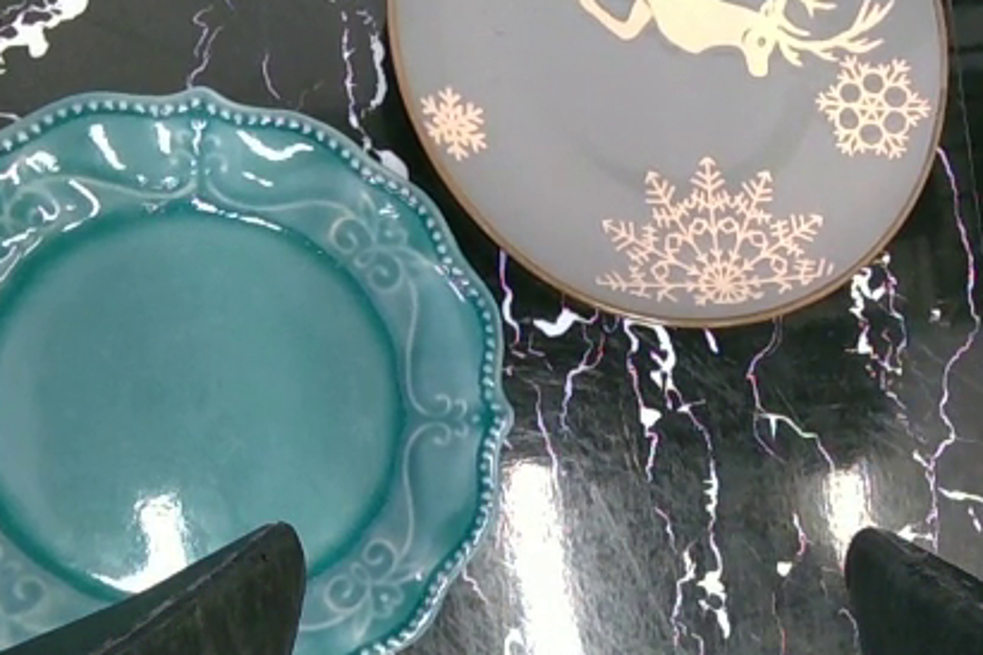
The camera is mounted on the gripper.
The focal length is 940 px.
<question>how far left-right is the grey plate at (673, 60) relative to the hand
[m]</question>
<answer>right: 0.030 m</answer>
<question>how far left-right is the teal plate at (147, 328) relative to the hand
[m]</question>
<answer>left: 0.147 m</answer>
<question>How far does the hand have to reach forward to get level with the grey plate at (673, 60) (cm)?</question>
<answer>24.7 cm</answer>
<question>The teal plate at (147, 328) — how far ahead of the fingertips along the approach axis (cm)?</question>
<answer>14.1 cm</answer>
